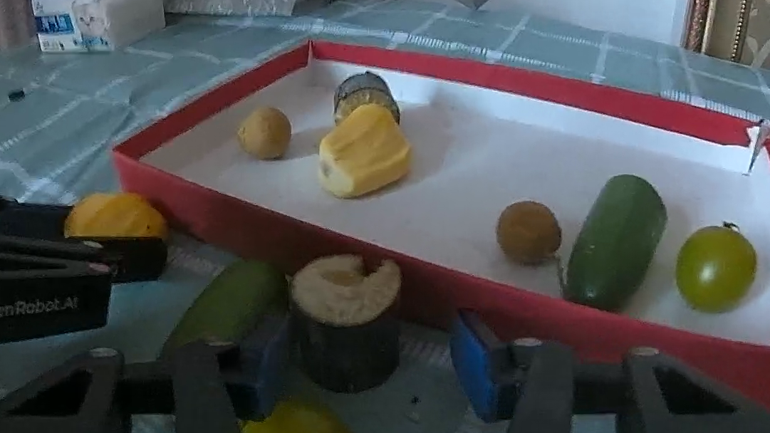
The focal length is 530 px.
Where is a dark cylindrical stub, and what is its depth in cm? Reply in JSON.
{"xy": [344, 310], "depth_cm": 15.1}
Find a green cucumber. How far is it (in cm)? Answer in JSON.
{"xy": [621, 233], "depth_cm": 18.6}
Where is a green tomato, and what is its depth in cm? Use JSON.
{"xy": [716, 269], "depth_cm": 17.1}
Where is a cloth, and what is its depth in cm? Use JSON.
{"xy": [95, 89], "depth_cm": 40.1}
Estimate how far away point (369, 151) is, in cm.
25.6
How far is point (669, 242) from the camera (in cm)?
22.4
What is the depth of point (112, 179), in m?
0.28
